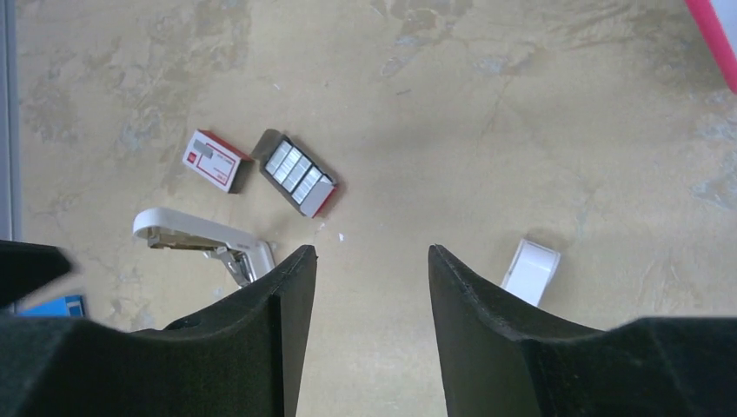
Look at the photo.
(1) Along the viewing direction, how far away is the point at (240, 201), in centimeters? No need to be exact. Just the number.
Solution: 37
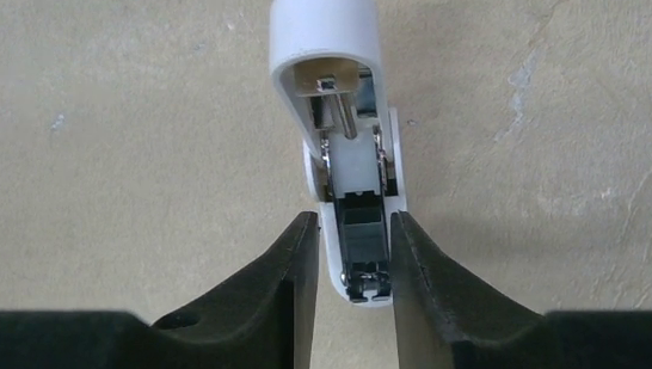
(2) Along the viewing direction, how far away is the point at (440, 208), in centimeters? No need to be exact. Just the number.
Solution: 17
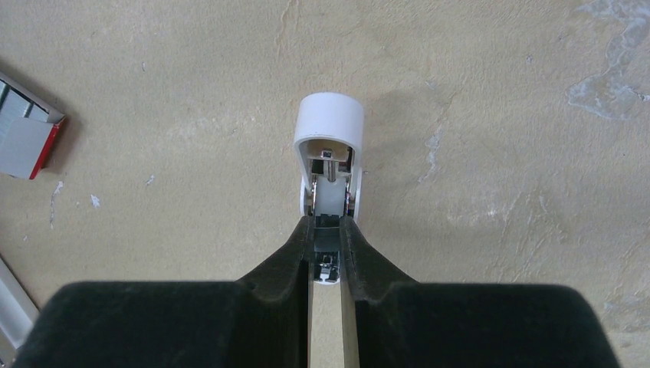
(3) Along the viewing direction, how far away is the point at (22, 160), in centimeters? No need to be exact. Just the number.
Solution: 17
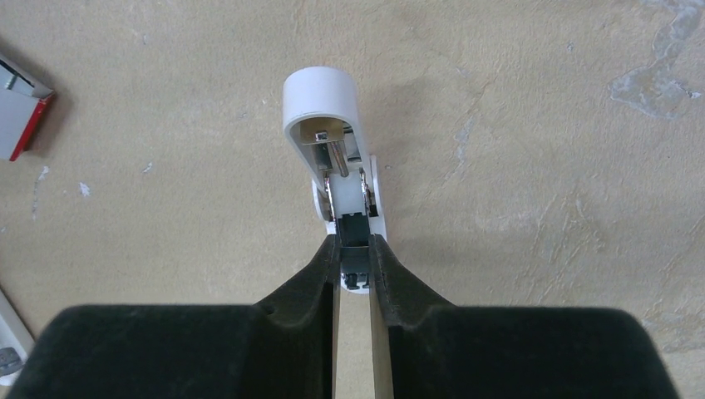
(4) Along the viewing direction, how far away is the point at (387, 290), in centimeters? No need to be exact. Just the number.
Solution: 9
